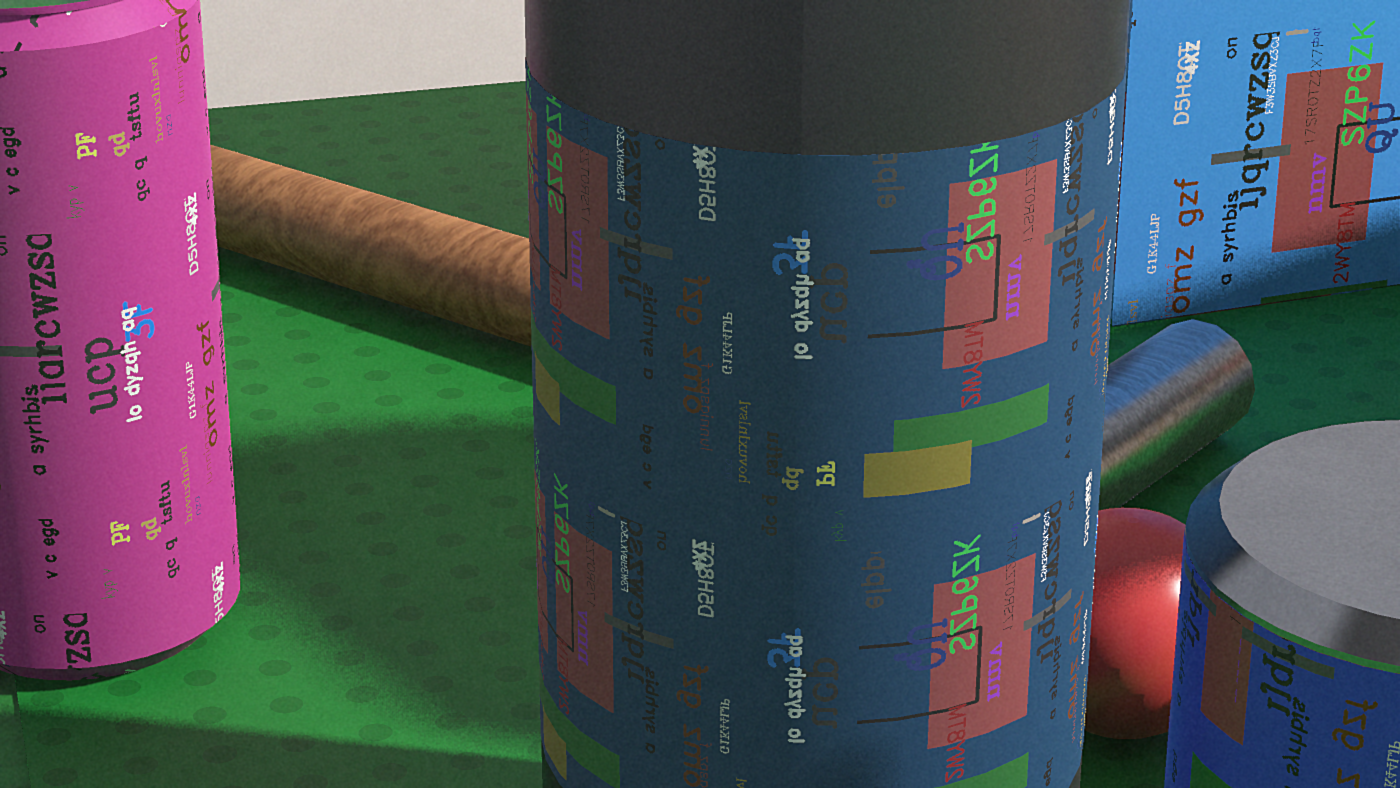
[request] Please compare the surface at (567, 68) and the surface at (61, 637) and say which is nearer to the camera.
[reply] the surface at (567, 68)
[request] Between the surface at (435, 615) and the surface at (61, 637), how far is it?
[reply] approx. 7.6 centimeters
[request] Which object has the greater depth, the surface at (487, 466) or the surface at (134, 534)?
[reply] the surface at (487, 466)
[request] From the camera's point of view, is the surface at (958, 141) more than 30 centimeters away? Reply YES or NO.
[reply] YES
